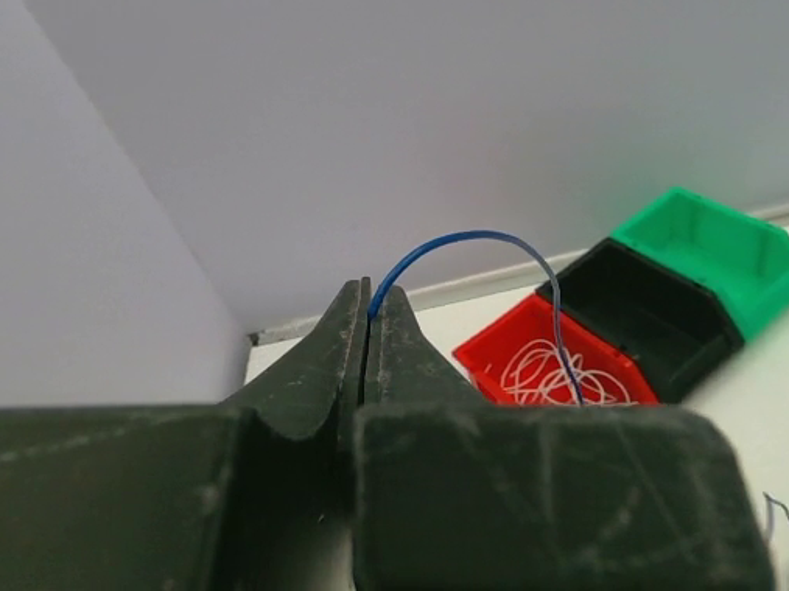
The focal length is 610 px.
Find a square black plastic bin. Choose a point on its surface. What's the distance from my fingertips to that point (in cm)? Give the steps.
Where the fingertips would meet: pixel (375, 292), depth ≈ 14.9 cm
Square black plastic bin: pixel (660, 318), depth ≈ 69.8 cm
Forward = object depth - fingertip depth = 69.8 - 14.9 = 54.9 cm
Right of the fingertips ≈ 30.6 cm
Down from the fingertips ≈ 8.9 cm
Total distance = √(forward² + right² + down²) = √(54.9² + 30.6² + 8.9²) = 63.5 cm
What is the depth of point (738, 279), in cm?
71.3
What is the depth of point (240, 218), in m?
0.770
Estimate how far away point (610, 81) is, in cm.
67.7
